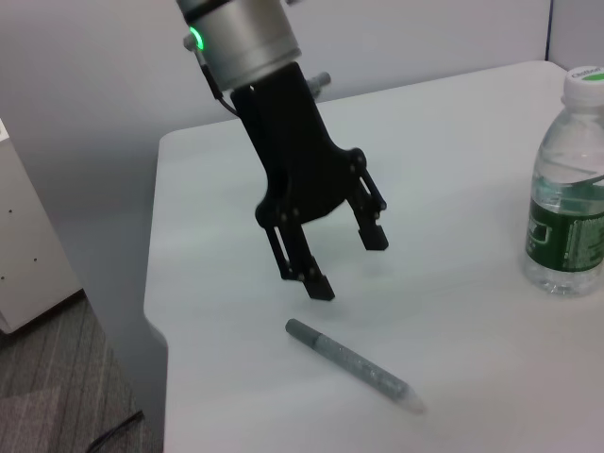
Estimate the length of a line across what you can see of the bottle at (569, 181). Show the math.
Actual span ≈ 17.6 cm
Opposite edges: (561, 293), (579, 68)
Span in the image = √((579 - 561)² + (293 - 68)²) = 226 px
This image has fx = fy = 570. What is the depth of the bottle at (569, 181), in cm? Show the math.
Depth = focal length × actual span / span in the image = 570 × 17.6 / 226 = 44.4 cm
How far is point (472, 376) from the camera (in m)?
0.413
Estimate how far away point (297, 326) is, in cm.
46.1
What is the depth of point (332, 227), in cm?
58.6
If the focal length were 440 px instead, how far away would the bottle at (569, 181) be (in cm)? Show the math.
Depth = focal length × actual span / span in the image = 440 × 17.6 / 226 = 34.3 cm
